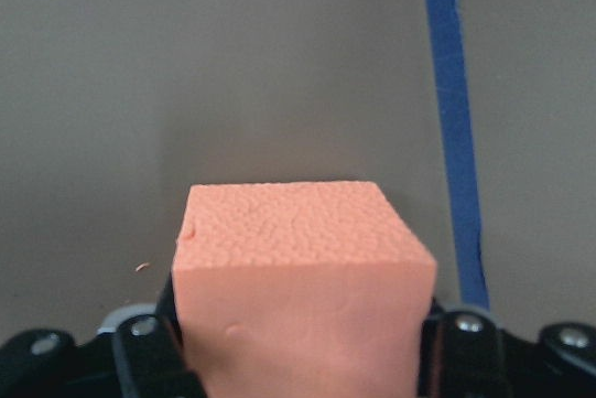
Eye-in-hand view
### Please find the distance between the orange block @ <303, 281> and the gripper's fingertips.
Distance is 2.0 inches.

